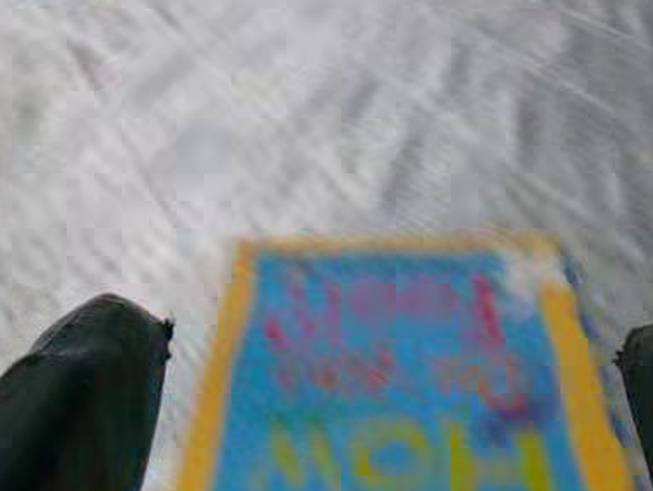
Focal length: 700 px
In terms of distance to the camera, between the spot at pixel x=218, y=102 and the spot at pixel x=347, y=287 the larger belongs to the spot at pixel x=218, y=102.
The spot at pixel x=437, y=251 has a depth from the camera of 14.4 in.
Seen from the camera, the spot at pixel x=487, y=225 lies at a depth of 15.3 in.
